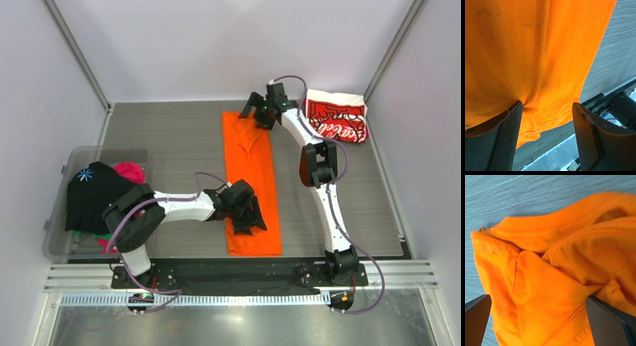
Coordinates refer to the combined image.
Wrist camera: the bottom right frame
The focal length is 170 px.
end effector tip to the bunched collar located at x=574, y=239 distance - 5.9 cm.
